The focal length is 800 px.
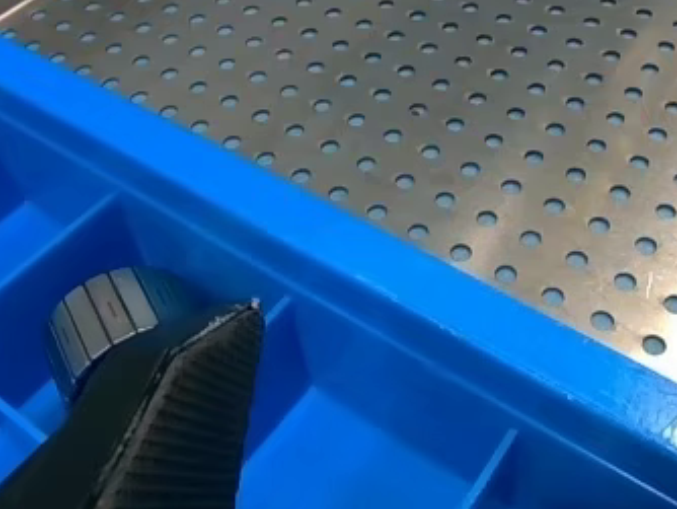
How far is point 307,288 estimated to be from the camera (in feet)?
0.55

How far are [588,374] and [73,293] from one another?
0.11 meters

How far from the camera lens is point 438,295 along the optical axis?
0.15 m

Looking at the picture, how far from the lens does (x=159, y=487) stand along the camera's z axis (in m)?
0.08

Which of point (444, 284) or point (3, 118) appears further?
point (3, 118)

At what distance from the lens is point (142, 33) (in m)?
0.32

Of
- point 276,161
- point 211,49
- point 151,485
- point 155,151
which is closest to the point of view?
point 151,485

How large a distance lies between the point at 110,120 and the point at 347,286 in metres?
0.07

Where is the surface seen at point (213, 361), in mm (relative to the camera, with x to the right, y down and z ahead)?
(-13, 12, 91)

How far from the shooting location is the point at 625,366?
0.430 ft

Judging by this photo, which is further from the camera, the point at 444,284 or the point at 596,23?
the point at 596,23

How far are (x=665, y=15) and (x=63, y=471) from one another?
0.28 meters

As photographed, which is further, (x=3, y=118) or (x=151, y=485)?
(x=3, y=118)

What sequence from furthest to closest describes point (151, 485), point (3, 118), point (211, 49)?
1. point (211, 49)
2. point (3, 118)
3. point (151, 485)

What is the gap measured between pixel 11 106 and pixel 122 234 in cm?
4.3

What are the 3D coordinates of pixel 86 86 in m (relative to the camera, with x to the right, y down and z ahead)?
(-0.060, -0.041, 0.199)

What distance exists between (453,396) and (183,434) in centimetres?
8.2

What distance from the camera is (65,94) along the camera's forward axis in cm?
19.8

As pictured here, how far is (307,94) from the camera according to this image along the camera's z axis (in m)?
0.28

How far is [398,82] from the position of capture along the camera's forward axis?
0.28 m

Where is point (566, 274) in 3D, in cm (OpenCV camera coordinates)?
(6.4, 0.6, 22.0)

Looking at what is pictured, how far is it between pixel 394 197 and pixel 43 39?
6.47 inches

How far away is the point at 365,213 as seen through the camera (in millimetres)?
242
